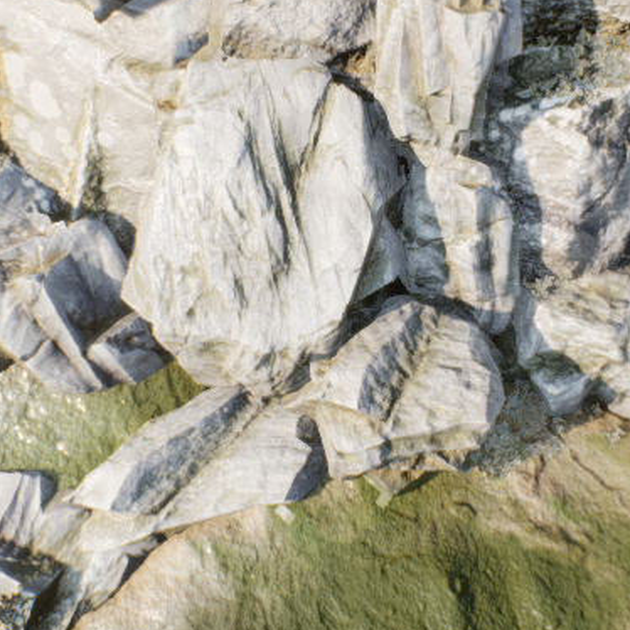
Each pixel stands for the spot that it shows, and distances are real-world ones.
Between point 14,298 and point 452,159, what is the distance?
9.70 meters

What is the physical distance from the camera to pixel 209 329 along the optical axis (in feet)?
35.4

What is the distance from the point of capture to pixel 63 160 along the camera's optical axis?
11514 millimetres

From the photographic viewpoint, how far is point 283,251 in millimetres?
10336

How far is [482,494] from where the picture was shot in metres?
11.3

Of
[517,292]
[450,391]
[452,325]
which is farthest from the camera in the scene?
[517,292]

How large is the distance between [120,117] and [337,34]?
4894 mm

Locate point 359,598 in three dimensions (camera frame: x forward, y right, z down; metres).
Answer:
(10.42, 0.82, 4.91)

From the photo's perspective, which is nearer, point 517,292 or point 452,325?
point 452,325

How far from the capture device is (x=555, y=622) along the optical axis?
10.0 m

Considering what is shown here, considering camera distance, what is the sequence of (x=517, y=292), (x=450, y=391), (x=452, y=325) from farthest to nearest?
(x=517, y=292)
(x=452, y=325)
(x=450, y=391)

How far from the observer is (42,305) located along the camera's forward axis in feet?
38.3

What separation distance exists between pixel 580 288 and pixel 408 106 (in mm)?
5449

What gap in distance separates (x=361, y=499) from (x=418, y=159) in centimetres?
688

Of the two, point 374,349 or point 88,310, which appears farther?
point 88,310

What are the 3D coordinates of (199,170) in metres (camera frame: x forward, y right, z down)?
(10.24, -2.23, -2.84)

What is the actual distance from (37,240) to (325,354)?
6.57 meters

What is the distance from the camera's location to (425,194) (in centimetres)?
1066

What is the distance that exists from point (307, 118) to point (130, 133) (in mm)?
3904

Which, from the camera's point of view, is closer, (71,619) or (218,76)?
(218,76)

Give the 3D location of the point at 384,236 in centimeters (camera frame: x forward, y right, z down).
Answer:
(1036, 138, -158)

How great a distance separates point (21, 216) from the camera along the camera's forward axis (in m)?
11.6

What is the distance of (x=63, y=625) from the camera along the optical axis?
1100cm
